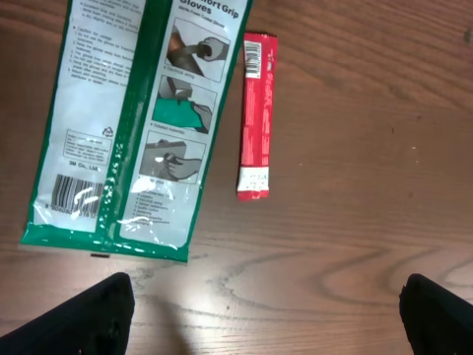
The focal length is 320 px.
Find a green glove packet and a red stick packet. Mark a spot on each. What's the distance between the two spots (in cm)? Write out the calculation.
Green glove packet: at (123, 118), depth: about 26.3 cm
Red stick packet: at (255, 114), depth: about 30.2 cm
Offset in the image plane: about 10.8 cm
Depth offset = 30.2 - 26.3 = 3.9 cm
Total distance = sqrt(offset in the image plane^2 + depth offset^2) = sqrt(10.8^2 + 3.9^2) = 11.5 cm
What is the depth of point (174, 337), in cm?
33.6
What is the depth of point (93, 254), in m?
0.293
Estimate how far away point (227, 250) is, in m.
0.333
